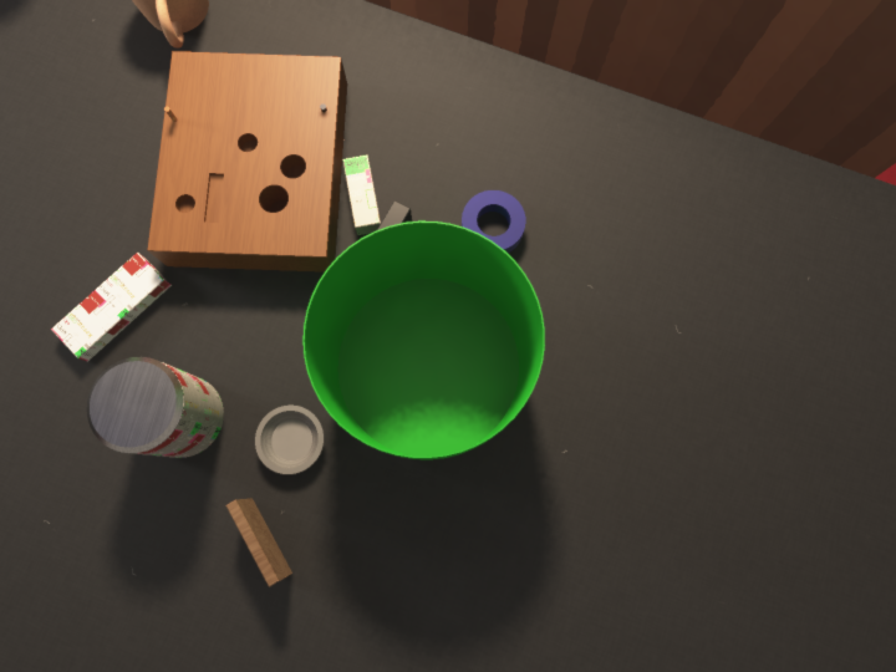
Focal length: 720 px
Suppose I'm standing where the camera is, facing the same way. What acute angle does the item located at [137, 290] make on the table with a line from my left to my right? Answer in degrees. 46
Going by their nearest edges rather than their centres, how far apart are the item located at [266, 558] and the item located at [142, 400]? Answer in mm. 59
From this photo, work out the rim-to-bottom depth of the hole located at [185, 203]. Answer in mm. 10
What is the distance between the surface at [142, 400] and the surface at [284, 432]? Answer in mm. 137
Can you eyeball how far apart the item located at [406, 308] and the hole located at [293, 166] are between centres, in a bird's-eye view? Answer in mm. 215
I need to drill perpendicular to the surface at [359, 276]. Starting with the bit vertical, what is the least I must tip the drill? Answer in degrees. 88
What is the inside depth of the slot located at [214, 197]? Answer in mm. 4
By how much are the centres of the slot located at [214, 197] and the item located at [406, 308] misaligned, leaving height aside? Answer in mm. 242
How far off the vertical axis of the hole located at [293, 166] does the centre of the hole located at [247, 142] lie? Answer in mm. 49
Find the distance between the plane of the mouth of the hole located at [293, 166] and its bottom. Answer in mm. 23
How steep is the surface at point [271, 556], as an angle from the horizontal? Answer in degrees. 89
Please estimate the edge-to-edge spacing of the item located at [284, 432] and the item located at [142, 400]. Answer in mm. 35
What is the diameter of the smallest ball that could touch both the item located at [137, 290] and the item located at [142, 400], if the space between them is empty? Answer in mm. 65
